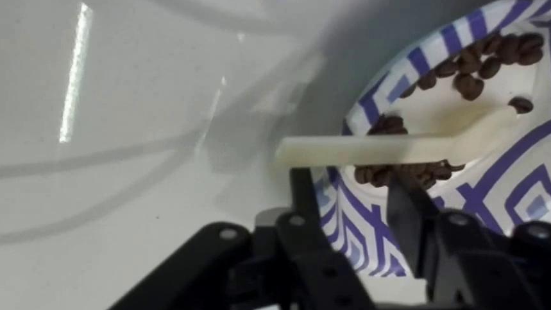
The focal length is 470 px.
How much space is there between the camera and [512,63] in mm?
189

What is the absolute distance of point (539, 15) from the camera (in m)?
0.153

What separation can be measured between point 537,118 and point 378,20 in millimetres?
95

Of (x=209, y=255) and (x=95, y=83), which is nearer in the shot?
(x=209, y=255)

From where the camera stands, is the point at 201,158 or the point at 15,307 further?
the point at 15,307

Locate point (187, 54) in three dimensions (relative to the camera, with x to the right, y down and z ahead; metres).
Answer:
(-0.029, -0.033, 0.153)

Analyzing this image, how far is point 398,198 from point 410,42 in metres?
0.061

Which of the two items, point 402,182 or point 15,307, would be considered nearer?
point 402,182

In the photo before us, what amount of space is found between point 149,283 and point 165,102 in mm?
77

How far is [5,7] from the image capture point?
0.127 meters

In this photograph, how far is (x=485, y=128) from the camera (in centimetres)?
20.4

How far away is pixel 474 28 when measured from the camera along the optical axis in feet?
0.468

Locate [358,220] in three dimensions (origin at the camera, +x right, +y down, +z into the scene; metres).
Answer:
(0.038, 0.030, 0.215)

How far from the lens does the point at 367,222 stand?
8.58 inches

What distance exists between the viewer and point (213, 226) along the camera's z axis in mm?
123

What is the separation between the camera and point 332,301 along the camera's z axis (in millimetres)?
90

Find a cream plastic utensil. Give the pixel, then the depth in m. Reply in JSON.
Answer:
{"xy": [362, 152], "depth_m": 0.169}

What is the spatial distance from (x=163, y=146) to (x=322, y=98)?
64mm
